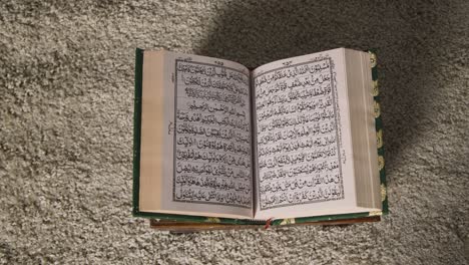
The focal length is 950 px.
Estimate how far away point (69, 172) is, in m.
1.137
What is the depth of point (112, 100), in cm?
115.8
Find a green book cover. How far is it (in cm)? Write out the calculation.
Position in the image: (251, 221)
Edge pixels: (134, 159), (383, 171)
Size in pixels = √((383 − 134)² + (171 − 159)²) = 249 px
True size ≈ 26.3 cm
Distance from the camera = focal length × true size ÷ size in pixels = 950 × 26.3 ÷ 249 = 100.3 cm
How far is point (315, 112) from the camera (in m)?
1.022
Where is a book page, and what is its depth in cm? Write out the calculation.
Position in the image: (303, 136)
Edge pixels: (299, 216), (305, 55)
Size in pixels = √((305 − 299)² + (216 − 55)²) = 161 px
True size ≈ 17.2 cm
Distance from the camera = focal length × true size ÷ size in pixels = 950 × 17.2 ÷ 161 = 101.5 cm
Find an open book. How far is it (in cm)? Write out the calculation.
Position in the image: (257, 137)
Edge pixels: (136, 137), (379, 141)
Size in pixels = √((379 − 136)² + (141 − 137)²) = 243 px
True size ≈ 25.9 cm
Distance from the camera = focal length × true size ÷ size in pixels = 950 × 25.9 ÷ 243 = 101.3 cm
